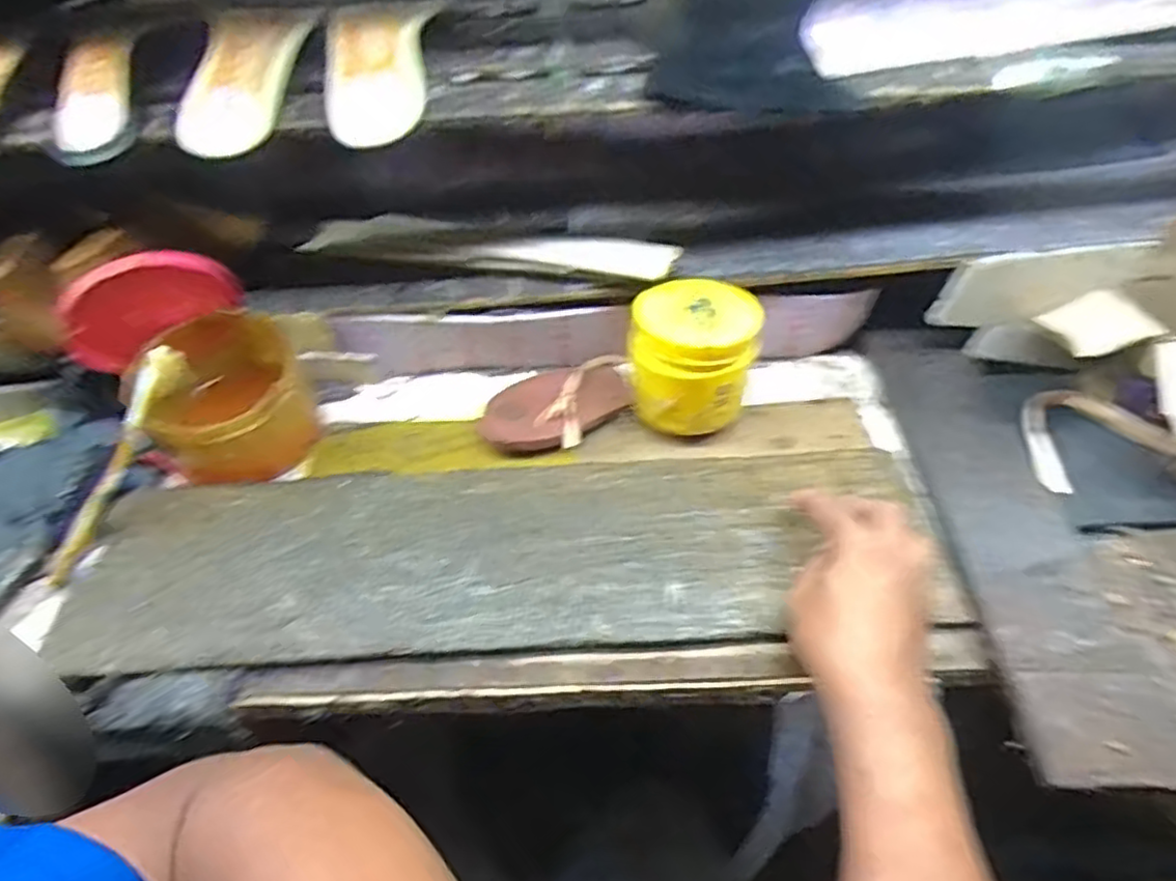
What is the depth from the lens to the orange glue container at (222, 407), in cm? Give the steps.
Edges: (143, 424), (320, 424)
Real size across the line of sight ≈ 14.0 cm
Apparent size = 320 − 143 = 177 px
Focal length ≈ 700 px
Depth = focal length × real size / apparent size = 700 × 14.0 / 177 = 55.4 cm
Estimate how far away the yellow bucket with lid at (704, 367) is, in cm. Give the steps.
Edges: (695, 278), (695, 436)
Real size across the line of sight ≈ 12.7 cm
Apparent size = 436 − 278 = 158 px
Depth = focal length × real size / apparent size = 700 × 12.7 / 158 = 56.3 cm
